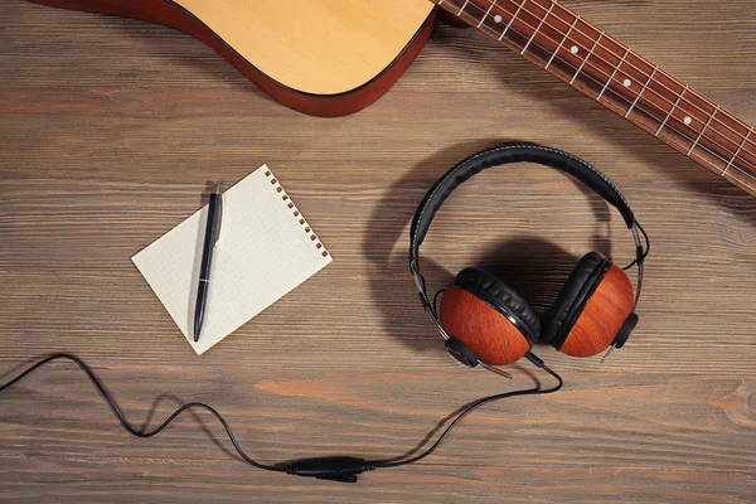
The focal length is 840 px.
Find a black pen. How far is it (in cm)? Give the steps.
Location: (207, 258)
Opposite edges: (194, 342), (218, 184)
Size in the image = √((218 − 194)² + (342 − 184)²) = 160 px
Physical size ≈ 14.4 cm
Depth = focal length × physical size / size in the image = 840 × 14.4 / 160 = 75.6 cm
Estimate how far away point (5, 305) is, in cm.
78.4
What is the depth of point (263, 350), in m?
0.777
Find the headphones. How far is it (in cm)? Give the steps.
Location: (503, 310)
Opposite edges: (410, 257), (636, 300)
Size in the image = √((636 − 410)² + (300 − 257)²) = 230 px
Physical size ≈ 19.2 cm
Depth = focal length × physical size / size in the image = 840 × 19.2 / 230 = 70.1 cm
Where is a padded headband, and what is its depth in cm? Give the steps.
Location: (505, 159)
Opposite edges: (420, 204), (601, 171)
Size in the image = √((601 − 420)² + (204 − 171)²) = 184 px
Physical size ≈ 16.1 cm
Depth = focal length × physical size / size in the image = 840 × 16.1 / 184 = 73.5 cm
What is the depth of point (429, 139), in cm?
78.1
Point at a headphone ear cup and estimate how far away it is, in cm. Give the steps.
Location: (590, 308)
Opposite edges: (565, 353), (615, 265)
Size in the image = √((615 − 565)² + (353 − 265)²) = 101 px
Physical size ≈ 8.4 cm
Depth = focal length × physical size / size in the image = 840 × 8.4 / 101 = 69.9 cm
